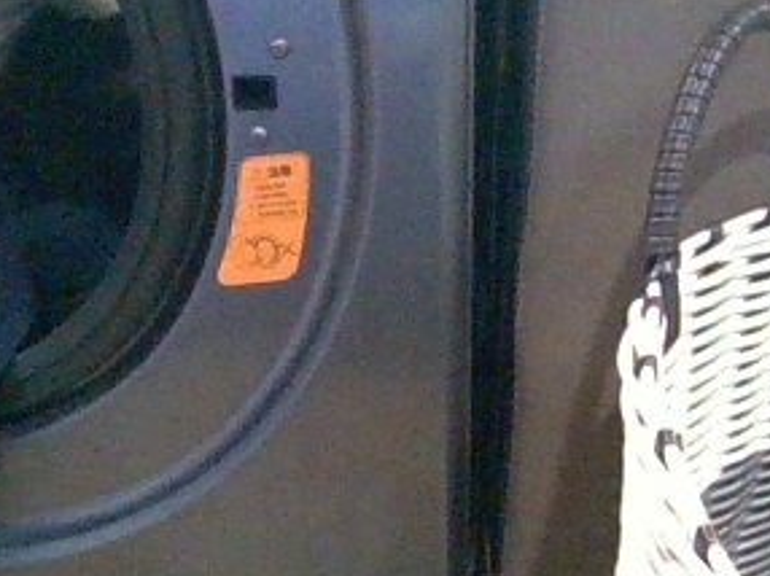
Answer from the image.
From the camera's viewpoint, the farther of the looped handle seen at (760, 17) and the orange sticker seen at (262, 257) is the orange sticker.
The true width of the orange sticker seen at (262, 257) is 3 centimeters.
